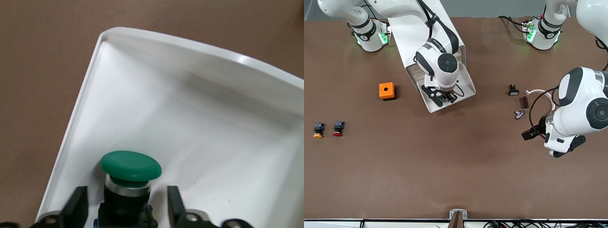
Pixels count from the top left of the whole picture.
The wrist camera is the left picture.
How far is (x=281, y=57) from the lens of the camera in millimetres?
271

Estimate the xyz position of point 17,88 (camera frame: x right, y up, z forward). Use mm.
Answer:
(-133, 26, 219)

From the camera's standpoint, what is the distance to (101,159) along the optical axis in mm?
140

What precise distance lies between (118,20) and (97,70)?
0.364ft

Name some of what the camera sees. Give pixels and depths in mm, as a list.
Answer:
- open drawer (199,130): 169 mm

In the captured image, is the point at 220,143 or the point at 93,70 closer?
the point at 93,70

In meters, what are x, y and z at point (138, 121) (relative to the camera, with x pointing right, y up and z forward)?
(-0.010, -0.005, 0.156)

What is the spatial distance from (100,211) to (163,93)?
0.085m

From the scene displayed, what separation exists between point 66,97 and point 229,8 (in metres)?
0.200

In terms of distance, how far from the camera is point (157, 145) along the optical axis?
16.2 centimetres

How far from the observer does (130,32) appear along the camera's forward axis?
0.128 metres

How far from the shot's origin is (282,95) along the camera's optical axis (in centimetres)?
14.7

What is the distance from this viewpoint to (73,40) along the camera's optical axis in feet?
0.735

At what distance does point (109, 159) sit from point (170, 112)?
0.176ft

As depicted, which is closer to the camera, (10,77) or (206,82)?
(206,82)

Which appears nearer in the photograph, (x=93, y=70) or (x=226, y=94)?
(x=93, y=70)

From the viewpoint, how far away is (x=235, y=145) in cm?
17.8

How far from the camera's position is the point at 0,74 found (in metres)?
0.214
